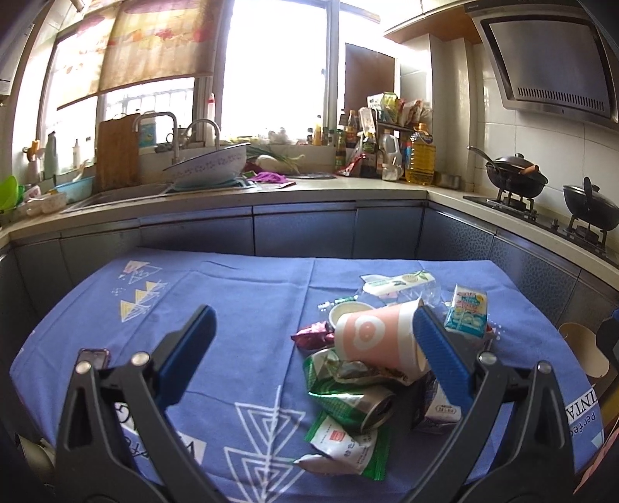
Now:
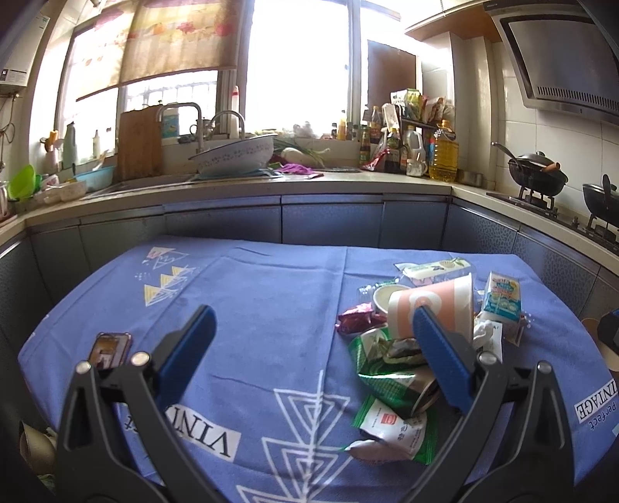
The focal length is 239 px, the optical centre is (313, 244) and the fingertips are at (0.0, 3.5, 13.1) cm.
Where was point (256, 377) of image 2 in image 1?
[218, 390]
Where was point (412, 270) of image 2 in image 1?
[372, 285]
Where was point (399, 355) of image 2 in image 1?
[348, 375]
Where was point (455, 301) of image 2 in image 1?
[398, 329]
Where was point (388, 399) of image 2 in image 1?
[337, 416]
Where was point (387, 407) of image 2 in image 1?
[337, 424]
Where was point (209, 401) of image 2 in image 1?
[178, 412]
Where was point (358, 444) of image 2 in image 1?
[307, 458]
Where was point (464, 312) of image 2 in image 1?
[406, 340]
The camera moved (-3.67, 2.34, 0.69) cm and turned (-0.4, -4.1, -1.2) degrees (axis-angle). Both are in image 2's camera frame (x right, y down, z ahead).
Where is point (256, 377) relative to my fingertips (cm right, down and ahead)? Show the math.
Match in image 1: (218, 390)
Lens distortion: too large to triangulate
Depth by eye ≈ 23.7 cm
Right of the camera ≈ -6.5 cm
Down from the camera ≈ 15.1 cm
Offset = (right, down, depth) − fingertips = (-6.5, 15.1, 23.7) − (0.0, 3.5, 13.1) = (-6.5, 11.6, 10.6) cm
Between the fingers? no
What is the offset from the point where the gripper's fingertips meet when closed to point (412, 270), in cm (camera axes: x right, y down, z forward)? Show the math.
Match in image 1: (372, 285)
Lens distortion: too large to triangulate
Depth by eye ≈ 33.9 cm
Right of the camera ≈ 15.1 cm
Down from the camera ≈ 3.8 cm
Offset = (right, down, depth) − fingertips = (15.1, 3.8, 33.9) − (0.0, 3.5, 13.1) = (15.1, 0.3, 20.8) cm
Between the fingers? no
